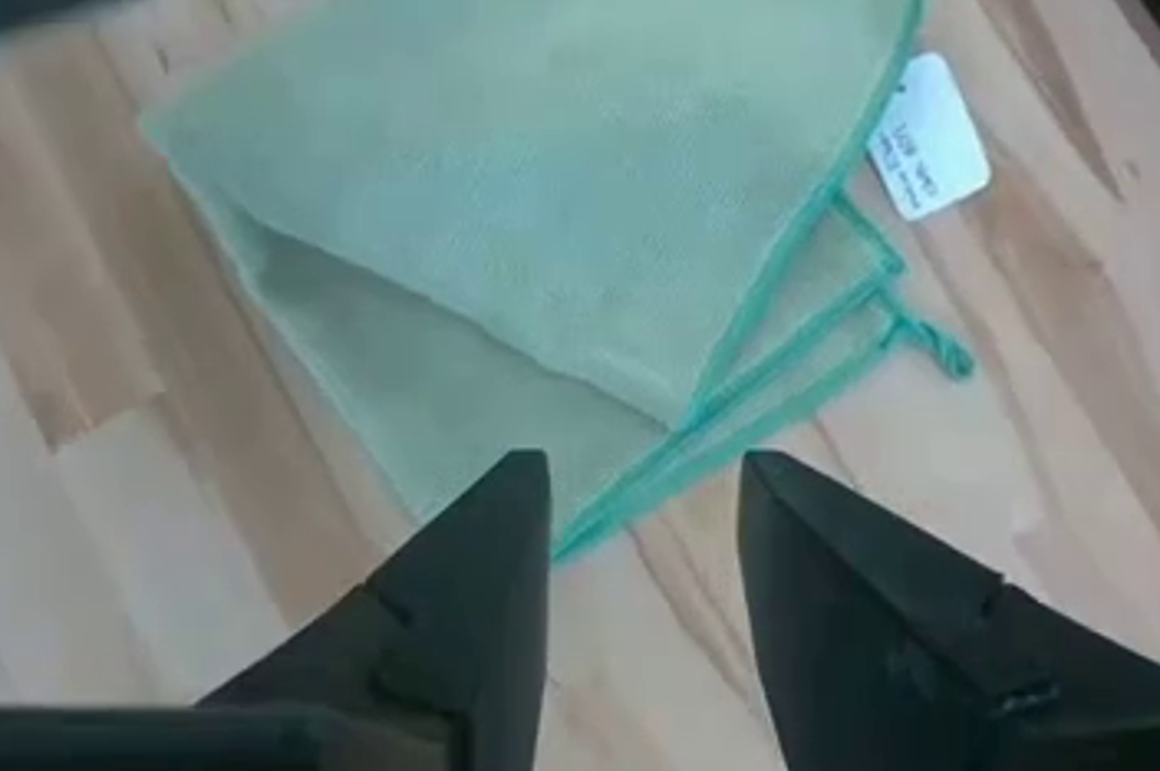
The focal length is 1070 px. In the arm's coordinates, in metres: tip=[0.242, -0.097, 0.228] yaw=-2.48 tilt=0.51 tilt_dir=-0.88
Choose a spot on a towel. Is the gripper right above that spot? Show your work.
Towel: at (512, 166)
Spot straight below the gripper: (584, 473)
Offset right in the image: about -0.023 m
Offset up in the image: about 0.102 m
Image right, in the arm's axes = (cos(yaw), sin(yaw)) = (cos(-2.48), sin(-2.48)) = (-0.789, -0.614)
Image up, in the arm's axes = (-sin(yaw), cos(yaw)) = (0.614, -0.789)
Move = offset right * image right + offset up * image up = -0.023 * (-0.789, -0.614) + 0.102 * (0.614, -0.789) = (0.081, -0.066) m
Target = tip + move = (0.242, -0.097) + (0.081, -0.066) = (0.323, -0.163) m
Distance to move = sqrt(0.081^2 + (-0.066)^2) = 0.104 m
Lined up (within 0.02 m)? 0.104 >= 0.02, so no
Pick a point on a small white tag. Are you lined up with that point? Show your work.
Small white tag: at (927, 163)
Spot straight below the gripper: (584, 473)
Offset right in the image: about 0.117 m
Offset up in the image: about 0.104 m
Image right, in the arm's axes = (cos(yaw), sin(yaw)) = (cos(-2.48), sin(-2.48)) = (-0.789, -0.614)
Image up, in the arm's axes = (-sin(yaw), cos(yaw)) = (0.614, -0.789)
Move = offset right * image right + offset up * image up = 0.117 * (-0.789, -0.614) + 0.104 * (0.614, -0.789) = (-0.028, -0.154) m
Target = tip + move = (0.242, -0.097) + (-0.028, -0.154) = (0.214, -0.251) m
Distance to move = sqrt((-0.028)^2 + (-0.154)^2) = 0.157 m
Lined up (within 0.02 m)? 0.157 >= 0.02, so no
